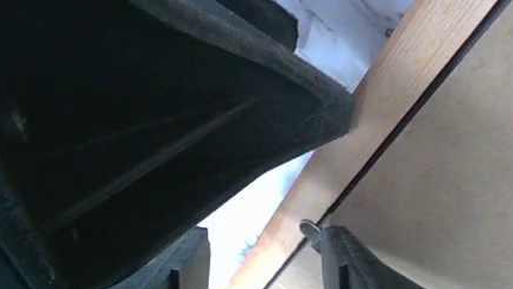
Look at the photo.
<question>Q: lateral offset of the tan rail @ (461, 6) from the end effector's fingertips.</question>
<answer>The lateral shift required before the jaws line up with the tan rail @ (461, 6) is 4.3 cm to the right.</answer>
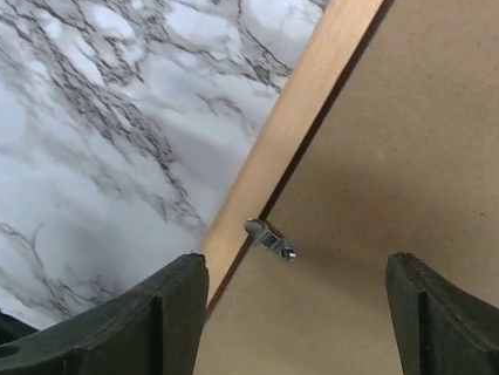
<question>Q: lateral offset of the small metal clip from the end effector's fingertips.</question>
<answer>The lateral shift required before the jaws line up with the small metal clip is 1.1 cm to the left.</answer>
